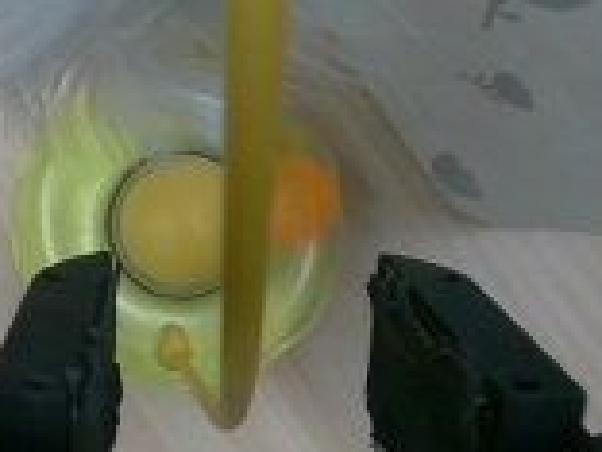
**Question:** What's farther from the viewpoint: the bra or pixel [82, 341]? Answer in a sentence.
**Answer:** I can't tell, because I don't see any bra.

**Question:** Give the pixel coordinates of an orange ball.
**Answer:** [302, 198]

